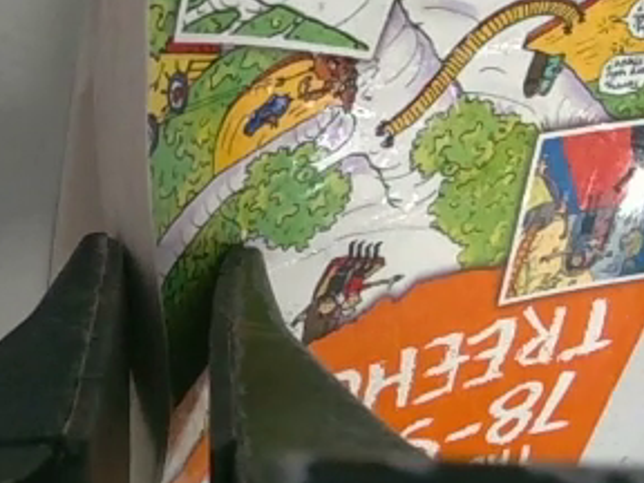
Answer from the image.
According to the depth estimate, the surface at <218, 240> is 145 mm from the camera.
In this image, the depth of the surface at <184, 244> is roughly 141 mm.
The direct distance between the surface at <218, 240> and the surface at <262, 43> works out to 31 mm.
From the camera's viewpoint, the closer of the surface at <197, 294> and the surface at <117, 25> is the surface at <117, 25>.
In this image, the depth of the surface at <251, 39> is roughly 131 mm.
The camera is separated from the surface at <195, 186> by 138 mm.
